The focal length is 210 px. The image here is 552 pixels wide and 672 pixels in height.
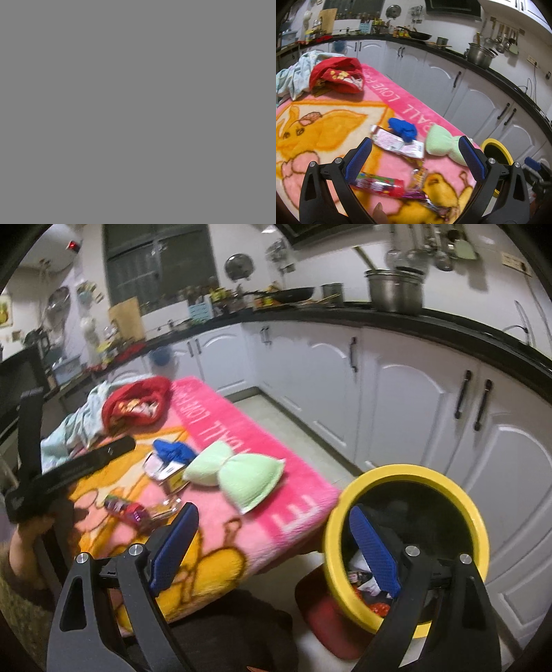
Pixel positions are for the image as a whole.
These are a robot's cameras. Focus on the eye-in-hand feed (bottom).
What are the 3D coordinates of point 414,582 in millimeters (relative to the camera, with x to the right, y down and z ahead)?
(51, 48, 53)

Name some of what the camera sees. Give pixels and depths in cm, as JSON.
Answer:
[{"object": "yellow-rimmed bin", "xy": [407, 534], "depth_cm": 35.8}]

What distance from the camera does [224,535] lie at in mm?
230

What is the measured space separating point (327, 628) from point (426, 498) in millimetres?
344

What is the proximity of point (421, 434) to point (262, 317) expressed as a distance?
43.52 inches

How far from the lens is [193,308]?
5.306 feet

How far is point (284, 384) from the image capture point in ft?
4.20

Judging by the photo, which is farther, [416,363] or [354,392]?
[354,392]

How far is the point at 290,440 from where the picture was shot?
130.3 cm

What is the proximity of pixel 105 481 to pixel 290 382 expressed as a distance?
1.07 metres

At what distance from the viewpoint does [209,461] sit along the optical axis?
285 mm

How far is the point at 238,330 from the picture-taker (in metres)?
1.48

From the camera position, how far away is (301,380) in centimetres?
105.8

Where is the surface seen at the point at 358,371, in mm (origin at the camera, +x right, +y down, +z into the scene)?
(290, -273, 658)

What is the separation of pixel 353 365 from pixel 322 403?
32.4cm

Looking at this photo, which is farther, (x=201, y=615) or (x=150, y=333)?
(x=150, y=333)

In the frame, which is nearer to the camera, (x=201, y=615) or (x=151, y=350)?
(x=201, y=615)

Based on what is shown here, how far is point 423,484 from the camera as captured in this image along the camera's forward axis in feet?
0.96
